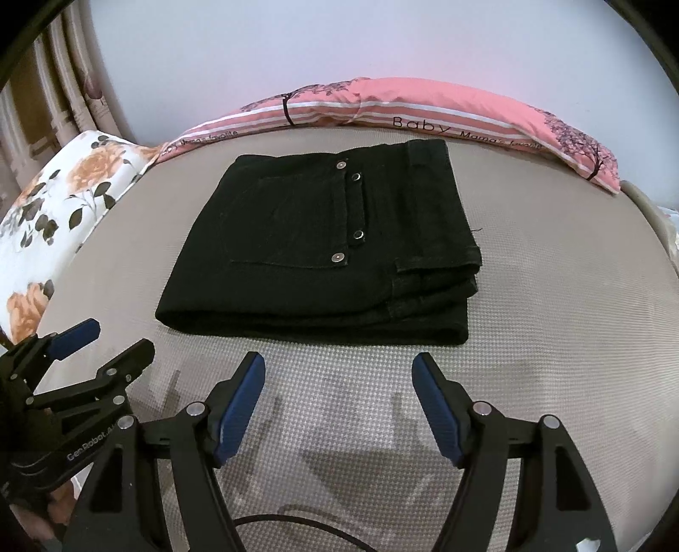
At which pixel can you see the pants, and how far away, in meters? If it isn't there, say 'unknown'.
[323, 242], 0.20 m

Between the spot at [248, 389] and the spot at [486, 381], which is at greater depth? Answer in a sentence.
It's the spot at [486, 381].

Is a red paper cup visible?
no

